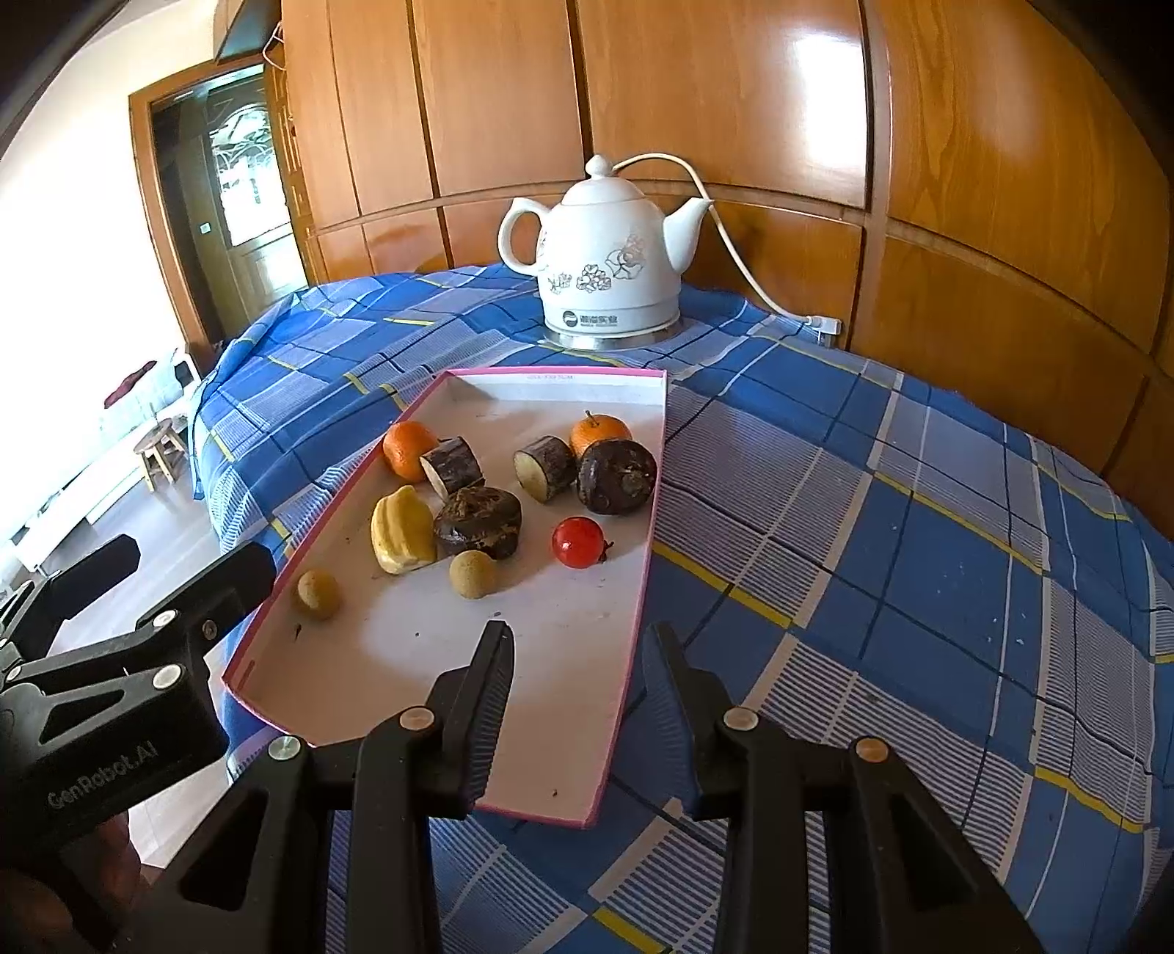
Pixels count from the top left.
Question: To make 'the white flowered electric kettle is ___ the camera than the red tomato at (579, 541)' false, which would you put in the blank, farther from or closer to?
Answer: closer to

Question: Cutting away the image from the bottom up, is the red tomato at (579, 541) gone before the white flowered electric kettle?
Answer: yes

